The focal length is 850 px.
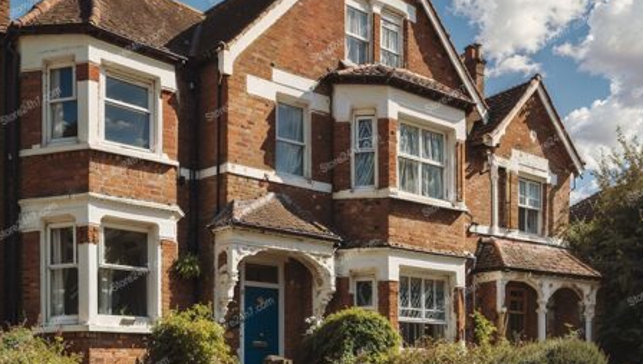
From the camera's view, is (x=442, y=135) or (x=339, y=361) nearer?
(x=339, y=361)

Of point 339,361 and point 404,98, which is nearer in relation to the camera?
point 339,361

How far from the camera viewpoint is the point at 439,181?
19750mm

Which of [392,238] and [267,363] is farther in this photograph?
[392,238]

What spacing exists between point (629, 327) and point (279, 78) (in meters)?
11.0

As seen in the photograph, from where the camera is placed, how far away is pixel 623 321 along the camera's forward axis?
21.8 m

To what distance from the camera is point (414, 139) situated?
19246 mm

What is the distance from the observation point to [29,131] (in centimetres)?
1574

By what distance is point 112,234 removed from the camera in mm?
15565

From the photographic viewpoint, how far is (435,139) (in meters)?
19.8

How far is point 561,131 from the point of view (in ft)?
84.3

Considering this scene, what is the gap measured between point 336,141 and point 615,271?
891 cm

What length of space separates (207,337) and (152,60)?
19.0 feet

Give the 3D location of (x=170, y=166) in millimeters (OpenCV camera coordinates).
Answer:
(-2937, -293, 16423)

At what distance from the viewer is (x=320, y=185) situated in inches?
724

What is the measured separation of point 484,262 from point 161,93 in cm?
938

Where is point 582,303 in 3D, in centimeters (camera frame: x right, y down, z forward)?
(680, 317, 2253)

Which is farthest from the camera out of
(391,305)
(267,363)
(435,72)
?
(435,72)

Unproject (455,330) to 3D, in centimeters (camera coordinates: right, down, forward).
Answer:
(307, 340, 1963)

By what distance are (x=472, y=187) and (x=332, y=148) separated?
5.16 metres

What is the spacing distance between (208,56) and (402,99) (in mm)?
4395

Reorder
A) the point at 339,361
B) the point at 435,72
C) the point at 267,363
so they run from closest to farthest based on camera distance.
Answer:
the point at 267,363, the point at 339,361, the point at 435,72

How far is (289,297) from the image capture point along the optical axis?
17792mm
